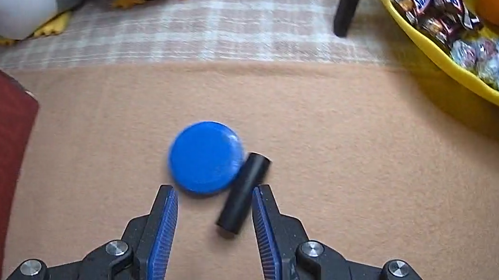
How wide should I open the fingers to get around the blue lid? Use a full sentence.
The width of the blue lid is 4.8cm.
Camera distance of the black cylinder near (253, 172)? Use a full sentence.
The image puts the black cylinder near (253, 172) at a depth of 17.7cm.
Q: distance between the blue lid near (206, 157) and the black cylinder near (253, 172)? Use a full sentence.
The black cylinder near (253, 172) lies at a distance from the blue lid near (206, 157) of about 3.3cm.
